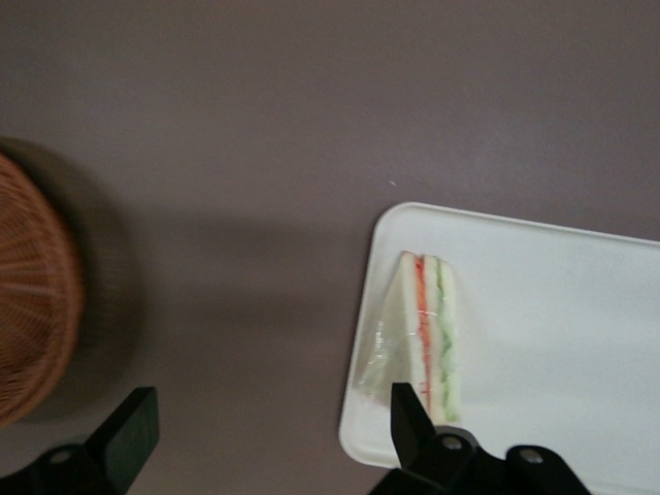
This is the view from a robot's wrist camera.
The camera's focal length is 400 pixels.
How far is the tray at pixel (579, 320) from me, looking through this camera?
Approximately 37.3 cm
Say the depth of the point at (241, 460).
Approximately 41.8 cm
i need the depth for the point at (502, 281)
Approximately 37.2 cm
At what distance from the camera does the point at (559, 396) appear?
Approximately 38.4 cm
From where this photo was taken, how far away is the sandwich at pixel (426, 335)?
Approximately 37.0 cm
